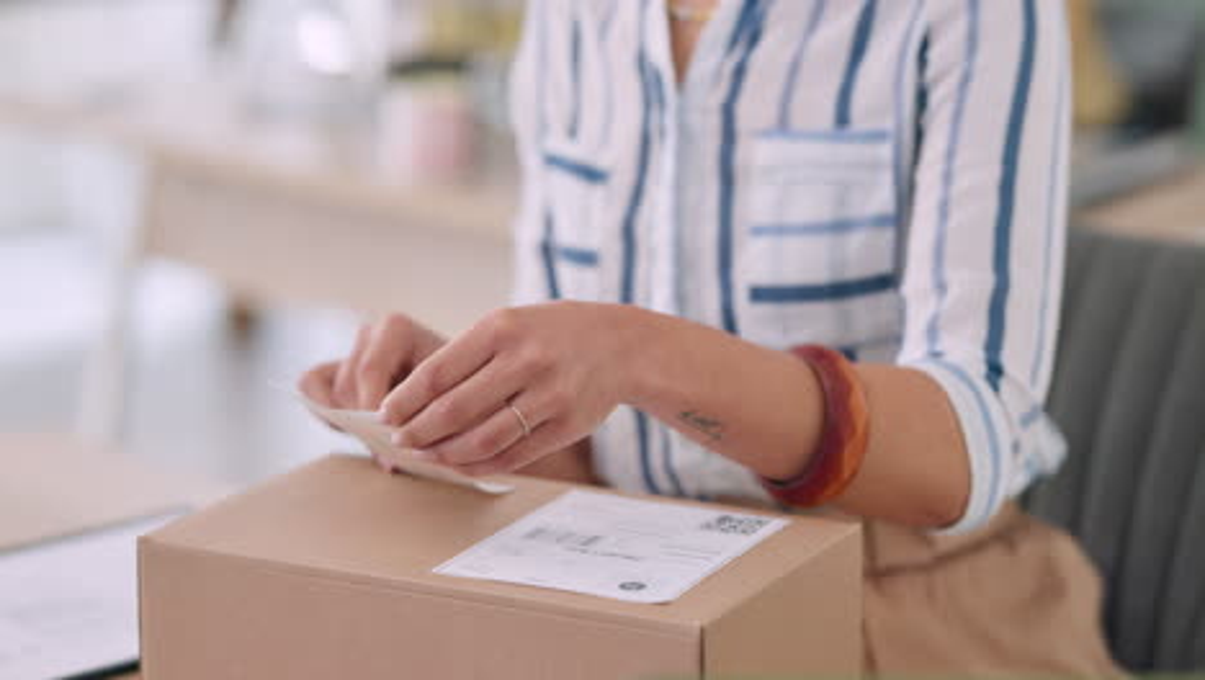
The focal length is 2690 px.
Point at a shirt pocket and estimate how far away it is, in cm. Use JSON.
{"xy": [820, 240], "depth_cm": 155.9}
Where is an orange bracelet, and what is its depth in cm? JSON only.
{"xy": [832, 436], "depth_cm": 136.6}
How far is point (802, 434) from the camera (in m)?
1.358
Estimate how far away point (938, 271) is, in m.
1.465
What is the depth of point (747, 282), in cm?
157.2
